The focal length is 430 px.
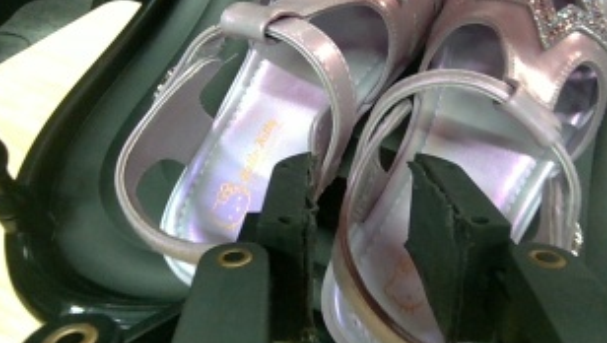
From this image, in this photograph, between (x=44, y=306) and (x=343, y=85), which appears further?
(x=44, y=306)

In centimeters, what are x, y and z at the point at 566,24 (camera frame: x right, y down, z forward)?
(8.8, -4.9, 13.7)

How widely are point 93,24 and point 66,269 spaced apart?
1.319 ft

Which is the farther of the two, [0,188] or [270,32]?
[0,188]

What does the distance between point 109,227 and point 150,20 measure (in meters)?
0.103

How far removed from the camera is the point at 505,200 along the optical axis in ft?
0.469

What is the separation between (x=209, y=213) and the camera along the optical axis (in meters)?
0.167

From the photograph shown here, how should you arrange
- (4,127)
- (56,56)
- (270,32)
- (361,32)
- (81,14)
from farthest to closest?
(81,14), (56,56), (4,127), (361,32), (270,32)

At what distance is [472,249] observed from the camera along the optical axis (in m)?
0.076

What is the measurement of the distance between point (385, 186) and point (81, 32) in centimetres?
46.1

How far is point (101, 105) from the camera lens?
0.686 feet

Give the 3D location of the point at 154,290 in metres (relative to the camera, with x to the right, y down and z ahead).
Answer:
(-0.058, 0.046, 0.171)

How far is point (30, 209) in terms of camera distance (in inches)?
7.15

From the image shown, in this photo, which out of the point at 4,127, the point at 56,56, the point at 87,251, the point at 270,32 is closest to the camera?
the point at 270,32

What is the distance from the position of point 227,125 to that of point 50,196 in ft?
0.287

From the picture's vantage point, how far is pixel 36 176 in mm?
189

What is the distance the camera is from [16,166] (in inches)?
13.56

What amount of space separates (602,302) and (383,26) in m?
0.127

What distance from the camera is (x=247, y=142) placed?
172mm

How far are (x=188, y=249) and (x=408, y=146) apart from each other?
0.089 metres

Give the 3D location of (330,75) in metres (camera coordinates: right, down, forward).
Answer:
(0.008, -0.029, 0.131)

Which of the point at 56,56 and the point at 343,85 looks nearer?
the point at 343,85

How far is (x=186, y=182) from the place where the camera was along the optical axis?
17.3 cm
